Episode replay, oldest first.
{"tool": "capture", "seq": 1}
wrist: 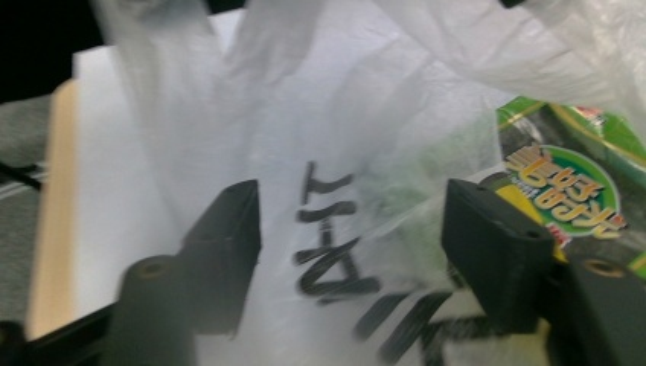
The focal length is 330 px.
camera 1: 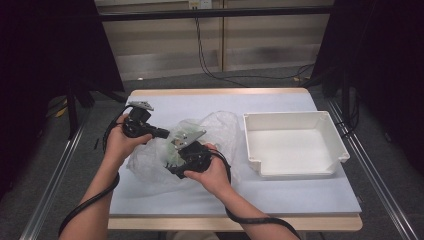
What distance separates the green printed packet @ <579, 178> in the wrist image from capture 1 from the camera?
Relative to the camera, the green printed packet @ <579, 178> in the wrist image from capture 1 sits at a depth of 162mm.
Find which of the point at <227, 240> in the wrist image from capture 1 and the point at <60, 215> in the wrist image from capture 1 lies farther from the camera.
Comparing how far the point at <227, 240> in the wrist image from capture 1 and the point at <60, 215> in the wrist image from capture 1 are from the camera, the farther is the point at <60, 215> in the wrist image from capture 1.
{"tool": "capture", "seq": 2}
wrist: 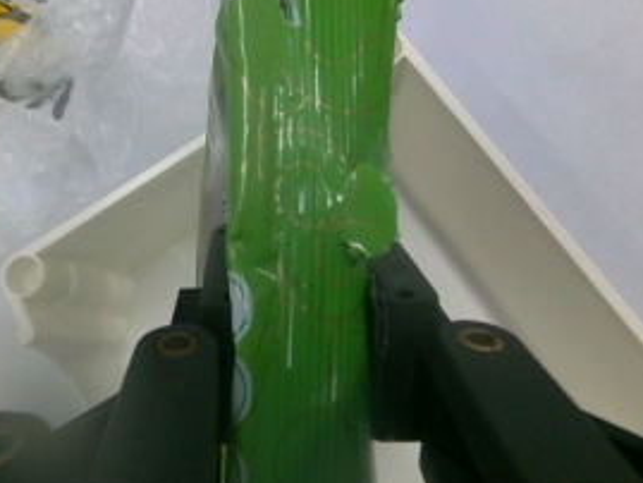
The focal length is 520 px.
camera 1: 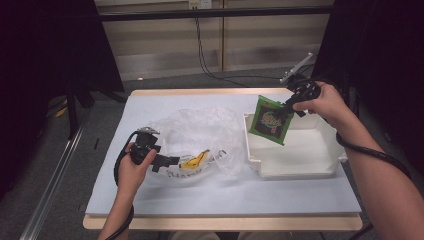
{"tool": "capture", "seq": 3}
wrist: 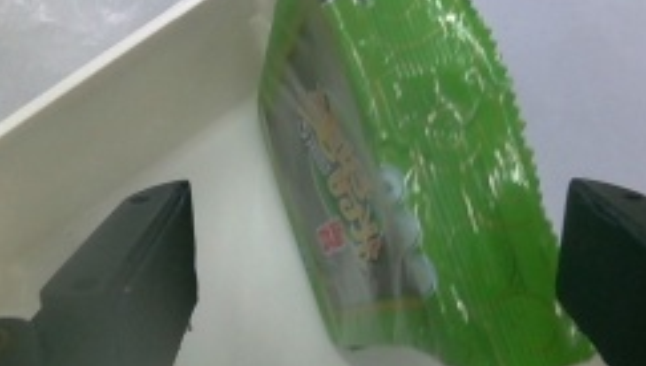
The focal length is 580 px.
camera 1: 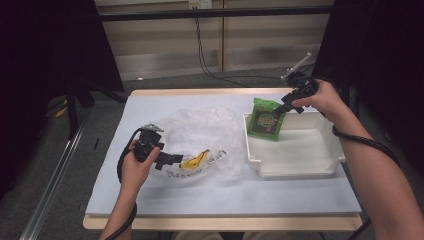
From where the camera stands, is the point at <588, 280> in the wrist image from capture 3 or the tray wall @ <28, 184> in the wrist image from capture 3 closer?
From the camera's viewpoint, the closer of the point at <588, 280> in the wrist image from capture 3 and the tray wall @ <28, 184> in the wrist image from capture 3 is the point at <588, 280> in the wrist image from capture 3.
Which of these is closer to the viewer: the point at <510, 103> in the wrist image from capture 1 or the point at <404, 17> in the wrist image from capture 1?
Depth-wise, of the point at <510, 103> in the wrist image from capture 1 and the point at <404, 17> in the wrist image from capture 1, the nearer is the point at <510, 103> in the wrist image from capture 1.
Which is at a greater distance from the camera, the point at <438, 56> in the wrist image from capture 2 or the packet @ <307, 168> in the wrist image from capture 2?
When the point at <438, 56> in the wrist image from capture 2 and the packet @ <307, 168> in the wrist image from capture 2 are compared by camera distance, the farther is the point at <438, 56> in the wrist image from capture 2.
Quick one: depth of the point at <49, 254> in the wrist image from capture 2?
The depth of the point at <49, 254> in the wrist image from capture 2 is 203mm.
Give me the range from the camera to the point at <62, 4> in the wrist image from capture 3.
The distance between the camera and the point at <62, 4> in the wrist image from capture 3 comes out to 196mm.
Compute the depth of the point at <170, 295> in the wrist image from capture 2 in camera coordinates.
The distance between the lens and the point at <170, 295> in the wrist image from capture 2 is 272mm.
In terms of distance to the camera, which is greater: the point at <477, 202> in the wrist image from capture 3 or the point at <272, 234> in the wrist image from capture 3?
Between the point at <477, 202> in the wrist image from capture 3 and the point at <272, 234> in the wrist image from capture 3, the greater distance from the camera belongs to the point at <272, 234> in the wrist image from capture 3.
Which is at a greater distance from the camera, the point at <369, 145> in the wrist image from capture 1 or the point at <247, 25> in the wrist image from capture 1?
Of the point at <369, 145> in the wrist image from capture 1 and the point at <247, 25> in the wrist image from capture 1, the more remote from the camera is the point at <247, 25> in the wrist image from capture 1.
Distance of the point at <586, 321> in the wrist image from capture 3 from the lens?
The point at <586, 321> in the wrist image from capture 3 has a depth from the camera of 91mm.
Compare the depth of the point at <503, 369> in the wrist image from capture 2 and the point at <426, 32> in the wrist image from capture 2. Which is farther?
Given the point at <503, 369> in the wrist image from capture 2 and the point at <426, 32> in the wrist image from capture 2, the farther one from the lens is the point at <426, 32> in the wrist image from capture 2.
